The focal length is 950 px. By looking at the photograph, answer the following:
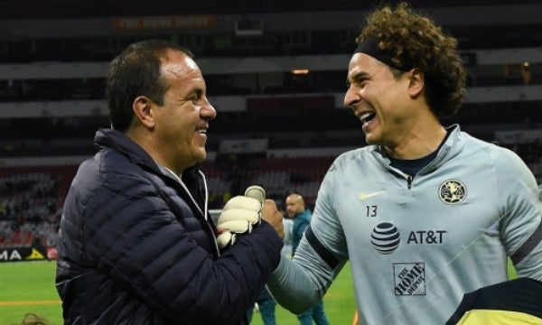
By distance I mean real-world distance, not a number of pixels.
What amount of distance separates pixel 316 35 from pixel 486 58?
9183 millimetres

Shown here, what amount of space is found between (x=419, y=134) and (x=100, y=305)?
53.5 inches

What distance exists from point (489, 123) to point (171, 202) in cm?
4835

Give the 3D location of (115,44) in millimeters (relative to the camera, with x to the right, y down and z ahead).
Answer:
(-8630, -6529, 52469)

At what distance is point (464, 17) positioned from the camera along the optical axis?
49375mm

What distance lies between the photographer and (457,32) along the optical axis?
169 feet

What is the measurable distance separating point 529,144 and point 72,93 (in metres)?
24.2

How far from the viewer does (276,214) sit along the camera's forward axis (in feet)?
11.8

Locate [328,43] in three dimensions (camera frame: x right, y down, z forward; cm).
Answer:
(313, -648, 5169)

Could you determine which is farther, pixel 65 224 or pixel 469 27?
pixel 469 27

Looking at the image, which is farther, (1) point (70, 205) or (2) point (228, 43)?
(2) point (228, 43)

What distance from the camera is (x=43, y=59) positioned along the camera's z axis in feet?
168

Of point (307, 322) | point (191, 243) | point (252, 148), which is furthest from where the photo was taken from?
point (252, 148)

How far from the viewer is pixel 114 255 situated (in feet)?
9.36

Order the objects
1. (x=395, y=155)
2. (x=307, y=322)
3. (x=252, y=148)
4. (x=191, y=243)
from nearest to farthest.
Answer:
(x=191, y=243) < (x=395, y=155) < (x=307, y=322) < (x=252, y=148)

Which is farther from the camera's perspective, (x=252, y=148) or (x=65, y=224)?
(x=252, y=148)

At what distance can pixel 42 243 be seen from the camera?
1436 inches

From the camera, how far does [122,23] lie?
164ft

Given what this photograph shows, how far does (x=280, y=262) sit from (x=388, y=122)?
0.65 metres

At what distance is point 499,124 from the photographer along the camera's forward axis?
4975 centimetres

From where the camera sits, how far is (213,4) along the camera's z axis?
50344mm

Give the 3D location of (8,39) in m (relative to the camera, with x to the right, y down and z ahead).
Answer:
(-13.93, -6.54, 50.28)

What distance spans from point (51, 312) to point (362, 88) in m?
12.8
